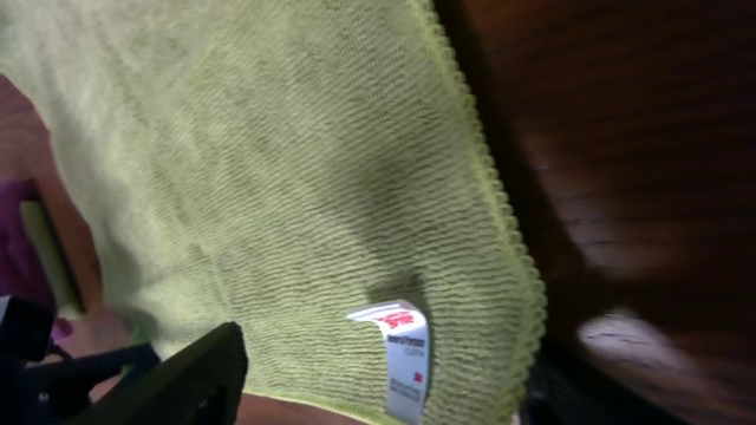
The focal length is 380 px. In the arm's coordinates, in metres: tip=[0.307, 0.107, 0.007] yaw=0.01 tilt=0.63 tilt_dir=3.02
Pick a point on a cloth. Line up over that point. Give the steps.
Cloth: pixel (281, 182)
Where the gripper would land: (405, 321)
Error right in the image ~ -0.054 m
Error up in the image ~ 0.030 m
Image right, in the arm's axes = (cos(yaw), sin(yaw)) = (cos(0.01), sin(0.01)) = (1.000, 0.010)
Image up, in the arm's axes = (-sin(yaw), cos(yaw)) = (-0.010, 1.000)
Move = error right * image right + error up * image up = -0.054 * (1.000, 0.010) + 0.030 * (-0.010, 1.000) = (-0.054, 0.029) m
New position = tip + move = (0.307, 0.107) + (-0.054, 0.029) = (0.253, 0.136) m
Length of the move = sqrt((-0.054)**2 + 0.029**2) = 0.061 m
Lined up before moving (within 0.02 m)? 0.061 >= 0.02, so no
